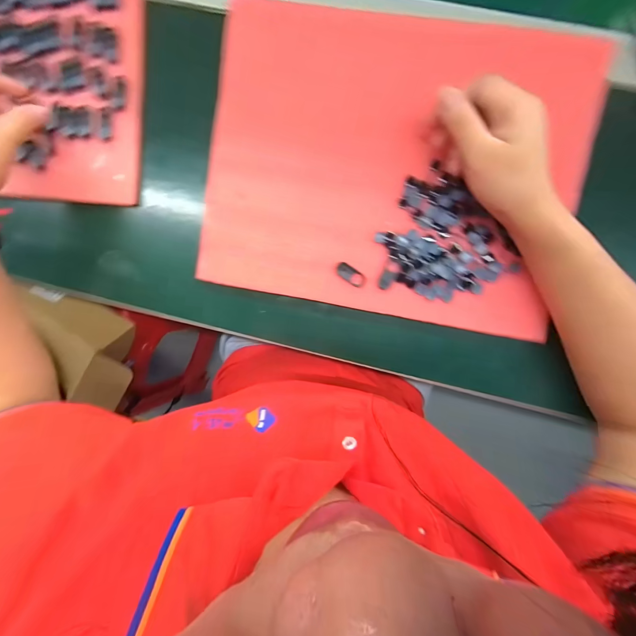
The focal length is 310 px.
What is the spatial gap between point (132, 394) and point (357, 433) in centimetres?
60.3

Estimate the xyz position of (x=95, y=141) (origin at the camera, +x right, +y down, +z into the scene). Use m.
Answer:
(-0.223, -0.177, 0.303)

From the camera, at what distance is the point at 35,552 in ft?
0.536

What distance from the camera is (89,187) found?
29.8 centimetres

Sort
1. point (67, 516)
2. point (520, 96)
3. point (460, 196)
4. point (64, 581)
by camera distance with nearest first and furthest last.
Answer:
point (64, 581), point (67, 516), point (520, 96), point (460, 196)

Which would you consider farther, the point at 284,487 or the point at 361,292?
the point at 361,292

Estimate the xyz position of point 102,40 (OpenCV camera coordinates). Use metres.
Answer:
(-0.209, -0.269, 0.293)

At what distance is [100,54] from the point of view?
0.968ft

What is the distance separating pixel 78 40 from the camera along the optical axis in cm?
29.4

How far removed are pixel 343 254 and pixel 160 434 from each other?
0.223 metres

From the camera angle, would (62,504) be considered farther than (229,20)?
No

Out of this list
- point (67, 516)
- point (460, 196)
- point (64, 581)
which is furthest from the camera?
point (460, 196)

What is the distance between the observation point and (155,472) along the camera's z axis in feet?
0.712

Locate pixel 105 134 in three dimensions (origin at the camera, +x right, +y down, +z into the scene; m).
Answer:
(-0.213, -0.184, 0.302)

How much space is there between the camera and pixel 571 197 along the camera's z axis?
28.4 centimetres

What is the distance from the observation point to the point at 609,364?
0.989ft

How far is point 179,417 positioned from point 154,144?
0.875 ft

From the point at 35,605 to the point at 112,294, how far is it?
0.262 m

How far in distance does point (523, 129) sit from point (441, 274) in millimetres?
120

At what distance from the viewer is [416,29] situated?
0.975 ft

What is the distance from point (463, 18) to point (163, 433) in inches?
18.07

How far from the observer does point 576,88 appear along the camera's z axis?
0.891ft
